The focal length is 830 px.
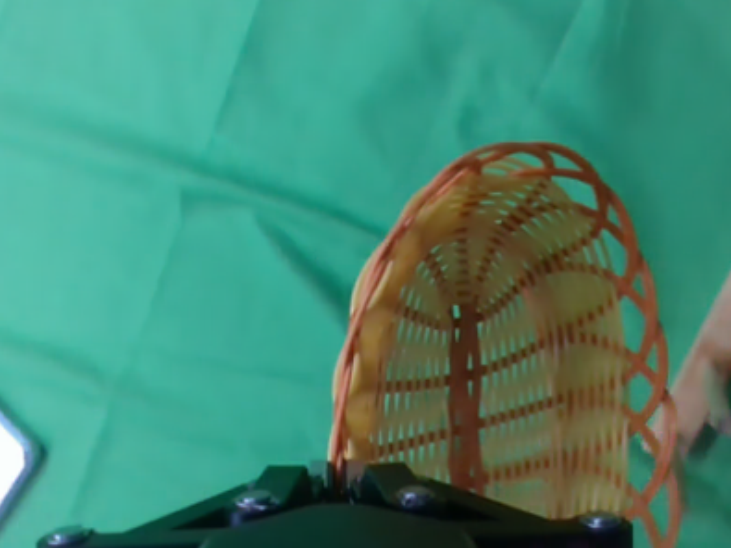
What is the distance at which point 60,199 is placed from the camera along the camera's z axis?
22.61 inches

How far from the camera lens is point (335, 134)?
502 millimetres

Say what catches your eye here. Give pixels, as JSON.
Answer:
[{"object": "dish", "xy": [511, 356]}]

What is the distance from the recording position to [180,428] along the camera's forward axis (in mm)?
572

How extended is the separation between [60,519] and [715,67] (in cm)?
52.9

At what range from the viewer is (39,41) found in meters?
0.56

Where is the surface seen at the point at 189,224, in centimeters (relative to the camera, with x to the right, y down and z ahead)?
(-11.5, -3.2, 54.5)

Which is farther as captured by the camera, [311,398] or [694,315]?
[311,398]

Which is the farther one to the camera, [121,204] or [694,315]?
[121,204]

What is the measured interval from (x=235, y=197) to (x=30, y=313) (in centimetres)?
18.9

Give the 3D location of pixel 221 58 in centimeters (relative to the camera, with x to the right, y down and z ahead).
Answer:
(-9.0, -13.5, 51.9)

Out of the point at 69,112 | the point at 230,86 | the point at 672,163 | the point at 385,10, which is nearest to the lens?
the point at 672,163

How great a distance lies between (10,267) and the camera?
0.60 meters

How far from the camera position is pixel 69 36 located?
55.2cm

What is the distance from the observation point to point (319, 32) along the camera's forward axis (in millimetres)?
496

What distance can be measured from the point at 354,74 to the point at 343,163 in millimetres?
53

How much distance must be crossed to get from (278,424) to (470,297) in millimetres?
318

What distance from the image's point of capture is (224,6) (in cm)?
51.2
